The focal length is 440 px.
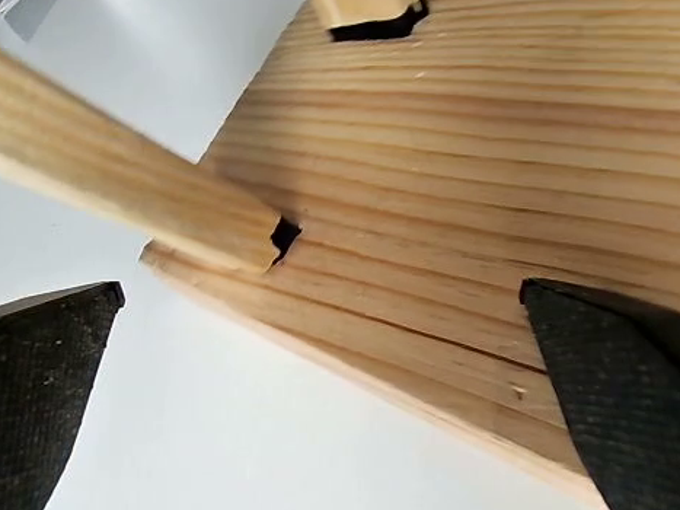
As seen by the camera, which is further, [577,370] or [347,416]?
[347,416]

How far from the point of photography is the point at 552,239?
0.10 meters

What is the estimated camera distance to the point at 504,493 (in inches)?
4.10

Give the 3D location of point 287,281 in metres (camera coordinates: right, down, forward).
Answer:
(-0.015, 0.008, 0.127)

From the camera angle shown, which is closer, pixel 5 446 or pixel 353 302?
pixel 5 446

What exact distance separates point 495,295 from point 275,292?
5.9 centimetres

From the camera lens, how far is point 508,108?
0.12 meters

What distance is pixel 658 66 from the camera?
114 millimetres

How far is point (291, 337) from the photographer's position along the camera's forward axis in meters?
0.12

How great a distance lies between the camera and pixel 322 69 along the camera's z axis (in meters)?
0.16

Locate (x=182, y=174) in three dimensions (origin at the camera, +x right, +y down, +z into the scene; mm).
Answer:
(-39, -20, 106)

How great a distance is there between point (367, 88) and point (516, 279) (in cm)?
8.2

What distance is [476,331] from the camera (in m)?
0.10

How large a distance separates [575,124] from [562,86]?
1.3 cm

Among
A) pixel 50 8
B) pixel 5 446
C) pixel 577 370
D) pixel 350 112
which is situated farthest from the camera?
pixel 50 8

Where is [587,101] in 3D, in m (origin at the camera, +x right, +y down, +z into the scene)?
(0.062, -0.039, 0.117)

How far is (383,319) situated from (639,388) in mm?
55

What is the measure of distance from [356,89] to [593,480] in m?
0.13

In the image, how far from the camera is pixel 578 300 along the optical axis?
0.255 feet

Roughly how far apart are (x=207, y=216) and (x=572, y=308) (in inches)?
3.31

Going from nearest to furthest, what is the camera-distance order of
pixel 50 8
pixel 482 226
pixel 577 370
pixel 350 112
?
1. pixel 577 370
2. pixel 482 226
3. pixel 350 112
4. pixel 50 8

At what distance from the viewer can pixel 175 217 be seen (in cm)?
10.6

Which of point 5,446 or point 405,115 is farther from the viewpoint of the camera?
point 405,115
